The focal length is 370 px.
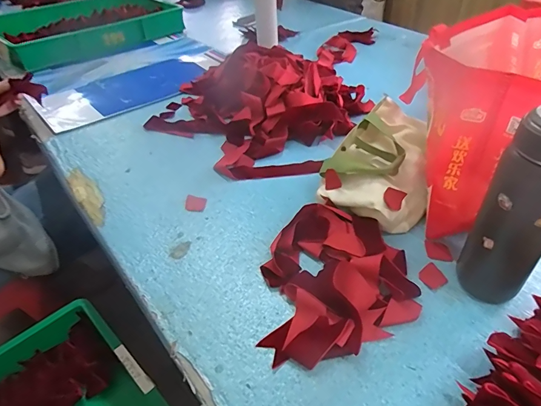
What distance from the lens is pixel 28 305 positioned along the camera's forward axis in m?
0.918

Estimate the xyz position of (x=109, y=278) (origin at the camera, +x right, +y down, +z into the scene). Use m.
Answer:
(-0.510, 0.241, 1.242)

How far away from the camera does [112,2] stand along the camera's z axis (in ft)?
4.561

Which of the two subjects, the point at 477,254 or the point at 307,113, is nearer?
the point at 477,254

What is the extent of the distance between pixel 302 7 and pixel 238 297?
1524mm

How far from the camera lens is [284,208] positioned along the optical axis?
0.623 metres

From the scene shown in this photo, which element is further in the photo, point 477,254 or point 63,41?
point 63,41

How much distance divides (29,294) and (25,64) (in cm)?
62.9

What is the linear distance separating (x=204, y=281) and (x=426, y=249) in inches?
12.88

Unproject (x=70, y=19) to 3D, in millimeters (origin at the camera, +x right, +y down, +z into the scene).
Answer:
(-698, -647, 1380)

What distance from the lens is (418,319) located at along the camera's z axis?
1.502 ft

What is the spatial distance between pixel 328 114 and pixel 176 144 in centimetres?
32.6

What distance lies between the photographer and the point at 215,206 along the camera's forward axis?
64.5 cm

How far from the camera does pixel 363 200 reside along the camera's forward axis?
0.561 meters

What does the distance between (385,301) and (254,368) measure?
18.3 cm

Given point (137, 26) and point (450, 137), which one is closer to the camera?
point (450, 137)

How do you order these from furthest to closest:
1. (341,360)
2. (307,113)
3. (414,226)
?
(307,113)
(414,226)
(341,360)

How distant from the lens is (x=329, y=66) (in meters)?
1.043

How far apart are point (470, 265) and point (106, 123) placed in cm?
80.8

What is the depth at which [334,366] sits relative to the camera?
42.2 cm

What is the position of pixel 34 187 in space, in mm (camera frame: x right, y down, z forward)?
(-553, -36, 932)

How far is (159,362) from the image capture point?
3.712 ft

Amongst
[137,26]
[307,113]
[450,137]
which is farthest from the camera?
[137,26]
